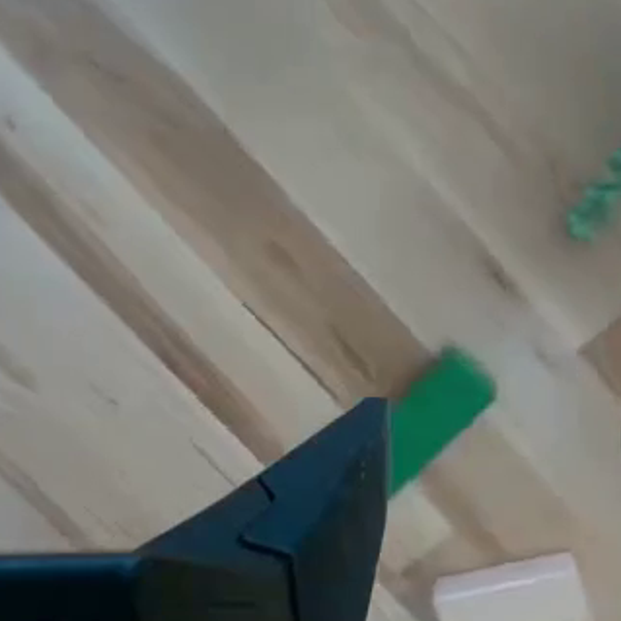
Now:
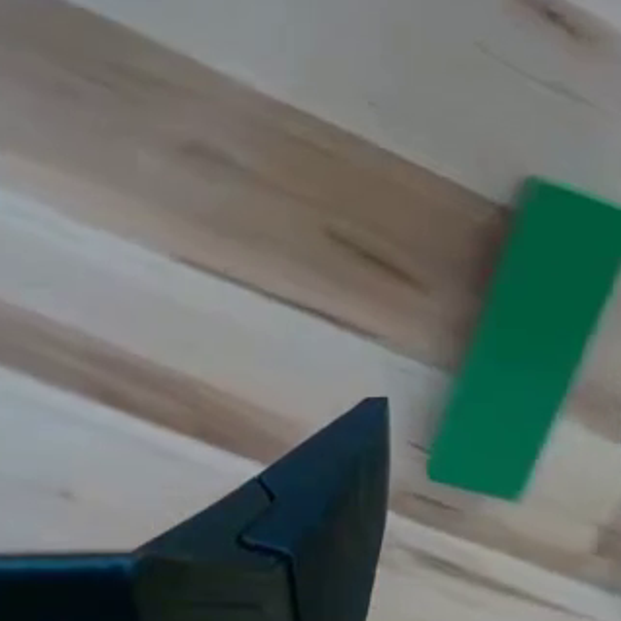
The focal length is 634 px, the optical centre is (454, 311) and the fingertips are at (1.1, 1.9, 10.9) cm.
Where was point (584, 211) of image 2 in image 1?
[469, 378]
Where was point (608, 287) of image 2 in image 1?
[464, 423]
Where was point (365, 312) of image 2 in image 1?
[335, 380]
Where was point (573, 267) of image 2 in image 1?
[451, 405]
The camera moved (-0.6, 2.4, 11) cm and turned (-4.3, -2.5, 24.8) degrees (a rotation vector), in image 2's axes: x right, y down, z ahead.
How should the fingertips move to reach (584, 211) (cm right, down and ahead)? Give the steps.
Same point in image 1: (469, 378)
Lens distortion: small
Without the rotation = (469, 378) rotated by (4.3, 2.5, -24.8) degrees = (512, 313)
Parallax in y = 313 - 211 = 102 px
Pixels from centre = 313 - 311 = 2 px
Depth = (focal length · move down - pixels from centre · move ahead) / parallax = (634 · 2.4 - 2 · 11) / 102 = (1521.6 - 22) / 102 = 1499.6 / 102 = 14.7 cm
Right of the camera = (x - centre x) · depth / focal length = (584 - 454) · 14.7 / 634 = 3.0 cm
Down from the camera = (y - centre y) · depth / focal length = (211 - 311) · 14.7 / 634 = -2.3 cm
Offset = (right, down, depth) - fingertips = (3.0, -2.3, 14.7) - (1.1, 1.9, 10.9) = (1.9, -4.2, 3.8) cm
Would the fingertips close on that exact spot? no
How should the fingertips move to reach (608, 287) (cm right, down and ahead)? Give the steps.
Same point in image 1: (464, 423)
Lens distortion: small
Without the rotation = (464, 423) rotated by (4.3, 2.5, -24.8) degrees = (526, 356)
Parallax in x = 526 - 608 = -82 px
Pixels from centre = 526 - 454 = 72 px
Depth = (focal length · move right - pixels from centre · move ahead) / parallax = (634 · (-0.6) - 72 · 11) / (-82) = (-380.4 - 792) / (-82) = -1172.4 / (-82) = 14.3 cm
Right of the camera = (x - centre x) · depth / focal length = (608 - 454) · 14.3 / 634 = 3.5 cm
Down from the camera = (y - centre y) · depth / focal length = (287 - 311) · 14.3 / 634 = -0.5 cm
Offset = (right, down, depth) - fingertips = (3.5, -0.5, 14.3) - (1.1, 1.9, 10.9) = (2.4, -2.4, 3.4) cm
Would the fingertips close on that exact spot? no
